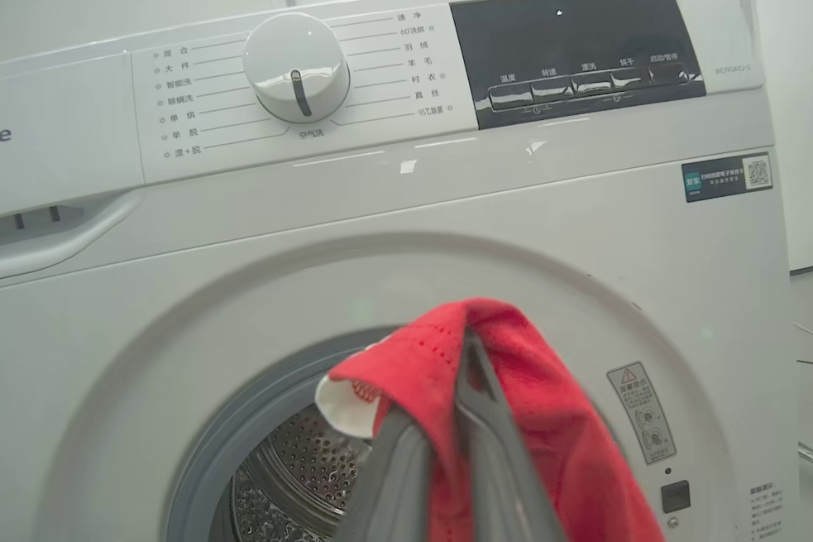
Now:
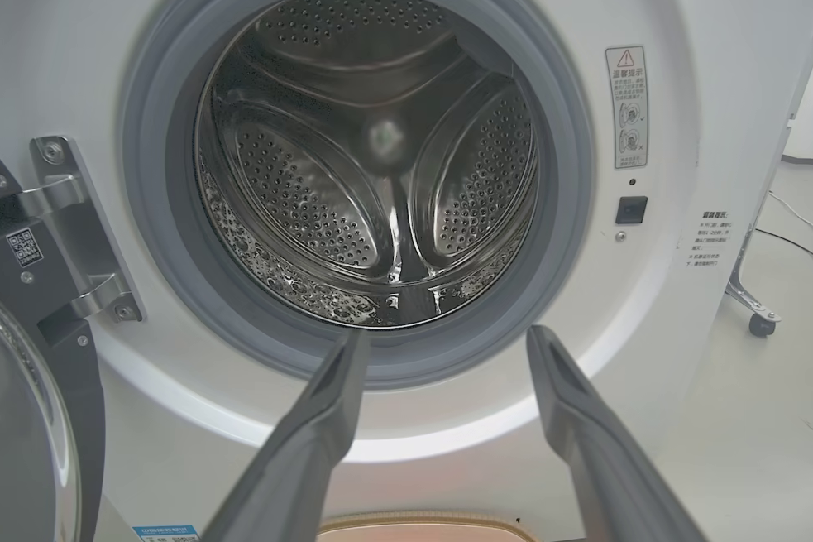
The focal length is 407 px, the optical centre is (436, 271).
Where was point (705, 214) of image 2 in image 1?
[752, 491]
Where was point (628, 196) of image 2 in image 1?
[668, 484]
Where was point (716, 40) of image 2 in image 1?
[705, 347]
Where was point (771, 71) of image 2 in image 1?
[762, 355]
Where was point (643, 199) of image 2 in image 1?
[684, 483]
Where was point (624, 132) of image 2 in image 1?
[646, 432]
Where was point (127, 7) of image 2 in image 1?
[175, 430]
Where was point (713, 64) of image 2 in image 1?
[709, 366]
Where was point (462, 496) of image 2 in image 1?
out of view
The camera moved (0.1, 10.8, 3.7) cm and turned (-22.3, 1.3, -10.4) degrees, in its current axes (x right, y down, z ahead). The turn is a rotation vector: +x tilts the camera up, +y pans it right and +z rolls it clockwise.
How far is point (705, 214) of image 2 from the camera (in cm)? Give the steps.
In image 1: (752, 491)
Lens distortion: too large to triangulate
Depth ≈ 27.0 cm
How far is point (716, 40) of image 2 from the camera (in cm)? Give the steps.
In image 1: (705, 347)
Lens distortion: too large to triangulate
Depth ≈ 21.9 cm
